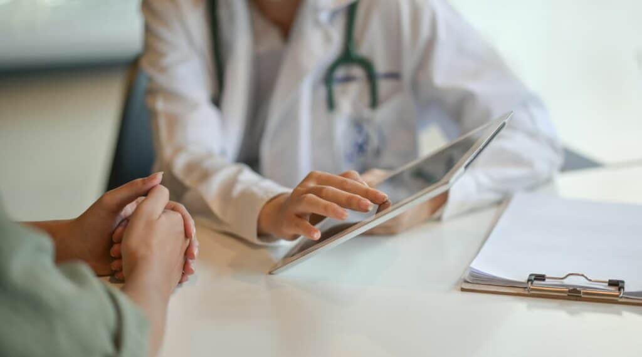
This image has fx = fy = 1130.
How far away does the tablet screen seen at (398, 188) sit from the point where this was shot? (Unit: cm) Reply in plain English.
The depth of the tablet screen seen at (398, 188) is 107.2 centimeters.

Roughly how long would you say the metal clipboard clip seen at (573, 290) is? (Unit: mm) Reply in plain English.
The real-world length of the metal clipboard clip seen at (573, 290) comes to approximately 80 millimeters.

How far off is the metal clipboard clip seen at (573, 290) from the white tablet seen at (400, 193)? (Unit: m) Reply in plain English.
The white tablet seen at (400, 193) and the metal clipboard clip seen at (573, 290) are 0.193 meters apart.

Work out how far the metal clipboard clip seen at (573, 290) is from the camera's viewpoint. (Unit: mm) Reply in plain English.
In camera coordinates, the metal clipboard clip seen at (573, 290) has a depth of 937 millimeters.

